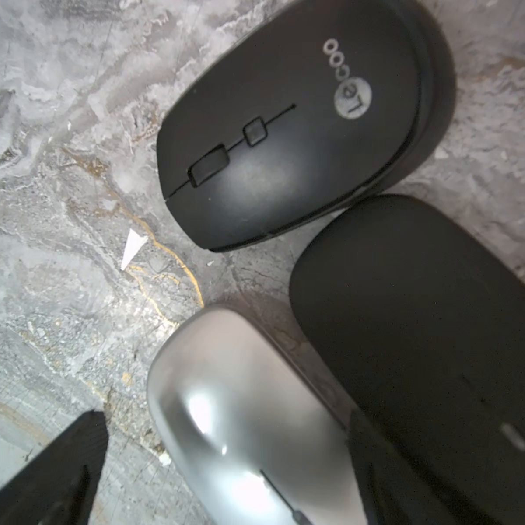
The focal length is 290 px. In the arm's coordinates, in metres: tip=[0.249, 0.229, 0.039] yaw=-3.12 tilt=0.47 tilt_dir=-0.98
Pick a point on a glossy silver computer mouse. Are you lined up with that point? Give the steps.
Glossy silver computer mouse: at (235, 390)
Going straight down, the gripper lands at: (238, 409)
Gap right in the image ~ -0.001 m
Gap up in the image ~ 0.005 m
Image right, in the arm's axes = (cos(yaw), sin(yaw)) = (cos(-3.12), sin(-3.12)) = (-1.000, -0.022)
Image up, in the arm's axes = (-sin(yaw), cos(yaw)) = (0.022, -1.000)
Move = gap right * image right + gap up * image up = -0.001 * (-1.000, -0.022) + 0.005 * (0.022, -1.000) = (0.001, -0.005) m
New position = tip + move = (0.249, 0.229) + (0.001, -0.005) = (0.250, 0.224) m
Distance to move = sqrt(0.001**2 + (-0.005)**2) = 0.005 m
Lined up (within 0.02 m)? 0.005 < 0.02, so yes
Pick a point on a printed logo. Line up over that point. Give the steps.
Printed logo: at (353, 98)
Going straight down, the gripper lands at: (238, 409)
Gap right in the image ~ 0.033 m
Gap up in the image ~ 0.090 m
Image right, in the arm's axes = (cos(yaw), sin(yaw)) = (cos(-3.12), sin(-3.12)) = (-1.000, -0.022)
Image up, in the arm's axes = (-sin(yaw), cos(yaw)) = (0.022, -1.000)
Move = gap right * image right + gap up * image up = 0.033 * (-1.000, -0.022) + 0.090 * (0.022, -1.000) = (-0.031, -0.091) m
New position = tip + move = (0.249, 0.229) + (-0.031, -0.091) = (0.218, 0.138) m
Distance to move = sqrt((-0.031)**2 + (-0.091)**2) = 0.096 m
Lined up before moving (within 0.02 m)? 0.096 >= 0.02, so no
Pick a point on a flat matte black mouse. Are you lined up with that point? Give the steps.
Flat matte black mouse: at (462, 341)
Going straight down, the gripper lands at: (238, 409)
Gap right in the image ~ 0.067 m
Gap up in the image ~ 0.030 m
Image right, in the arm's axes = (cos(yaw), sin(yaw)) = (cos(-3.12), sin(-3.12)) = (-1.000, -0.022)
Image up, in the arm's axes = (-sin(yaw), cos(yaw)) = (0.022, -1.000)
Move = gap right * image right + gap up * image up = 0.067 * (-1.000, -0.022) + 0.030 * (0.022, -1.000) = (-0.066, -0.031) m
New position = tip + move = (0.249, 0.229) + (-0.066, -0.031) = (0.183, 0.198) m
Distance to move = sqrt((-0.066)**2 + (-0.031)**2) = 0.073 m
Lined up (within 0.02 m)? 0.073 >= 0.02, so no
